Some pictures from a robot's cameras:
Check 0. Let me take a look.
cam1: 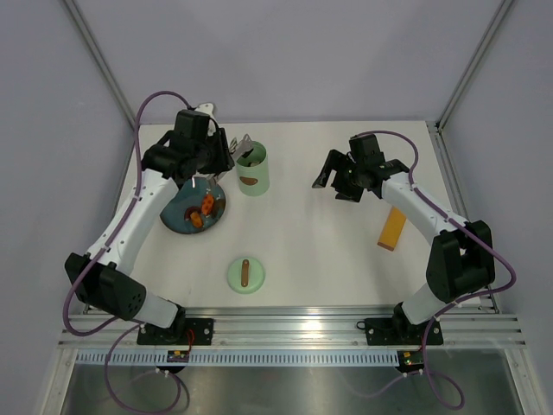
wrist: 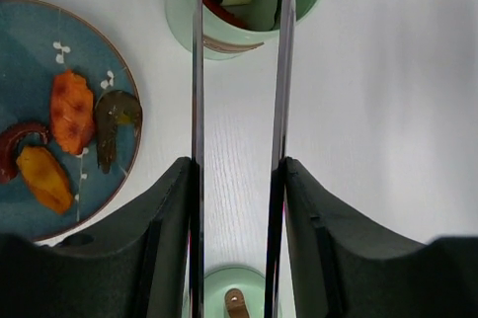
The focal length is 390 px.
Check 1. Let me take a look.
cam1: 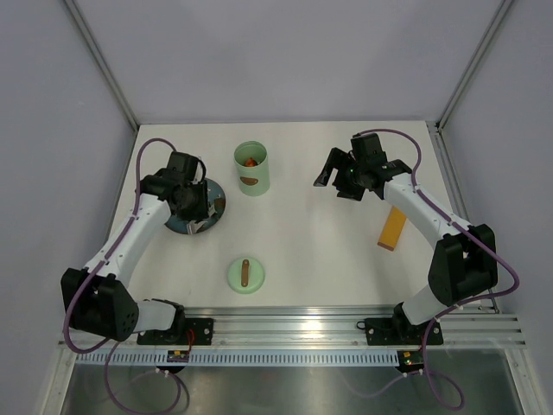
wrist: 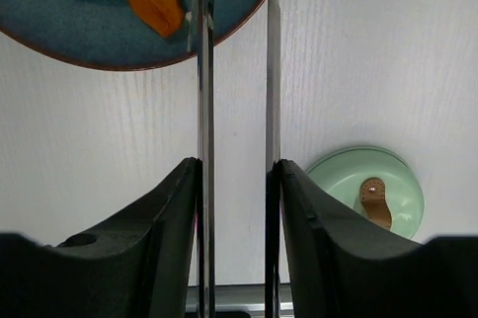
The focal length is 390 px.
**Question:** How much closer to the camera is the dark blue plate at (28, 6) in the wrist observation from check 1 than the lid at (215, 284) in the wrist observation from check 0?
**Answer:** 16.8 centimetres.

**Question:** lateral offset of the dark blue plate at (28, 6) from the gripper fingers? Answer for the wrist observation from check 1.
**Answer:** Left: 12.8 centimetres.

